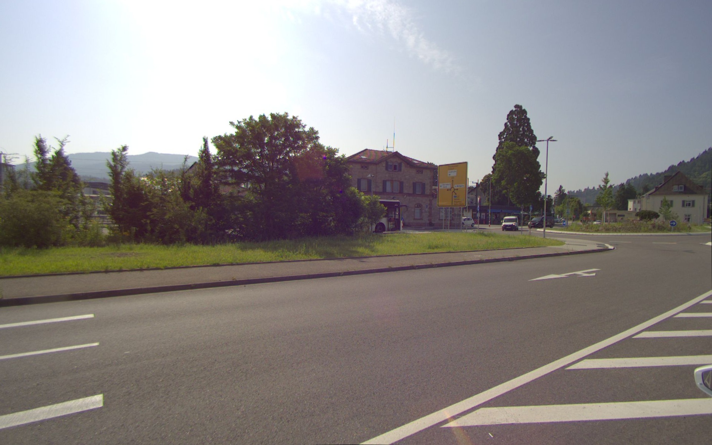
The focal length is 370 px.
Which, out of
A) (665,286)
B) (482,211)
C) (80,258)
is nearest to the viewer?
(665,286)

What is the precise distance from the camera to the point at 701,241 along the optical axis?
86.3ft

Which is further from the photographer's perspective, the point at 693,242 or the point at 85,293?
the point at 693,242

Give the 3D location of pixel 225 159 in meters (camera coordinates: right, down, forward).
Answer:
(-6.49, -3.06, 17.77)

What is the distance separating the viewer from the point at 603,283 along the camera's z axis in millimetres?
9228

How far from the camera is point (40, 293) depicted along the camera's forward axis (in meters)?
6.83

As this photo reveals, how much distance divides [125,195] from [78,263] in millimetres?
7610

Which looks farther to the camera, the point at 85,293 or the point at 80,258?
the point at 80,258

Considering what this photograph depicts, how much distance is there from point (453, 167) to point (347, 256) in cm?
2076

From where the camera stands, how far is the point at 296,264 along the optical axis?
10.9 meters

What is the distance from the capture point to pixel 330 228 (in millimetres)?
23801

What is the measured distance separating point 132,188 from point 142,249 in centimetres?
484

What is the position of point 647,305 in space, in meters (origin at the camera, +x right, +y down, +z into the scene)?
(5.40, 1.45, 6.83)

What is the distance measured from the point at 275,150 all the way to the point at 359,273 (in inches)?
438

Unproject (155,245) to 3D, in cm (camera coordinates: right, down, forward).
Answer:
(-717, 68, 1292)

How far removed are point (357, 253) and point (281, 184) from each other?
24.1 ft

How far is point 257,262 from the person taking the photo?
10980 mm

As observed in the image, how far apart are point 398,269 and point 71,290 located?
8124 mm

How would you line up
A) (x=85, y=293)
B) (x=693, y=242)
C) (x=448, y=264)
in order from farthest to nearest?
(x=693, y=242), (x=448, y=264), (x=85, y=293)

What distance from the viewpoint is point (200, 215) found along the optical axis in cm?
1506

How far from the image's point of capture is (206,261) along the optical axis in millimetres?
10438

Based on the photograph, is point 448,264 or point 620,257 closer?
point 448,264

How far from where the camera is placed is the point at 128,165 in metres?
18.1
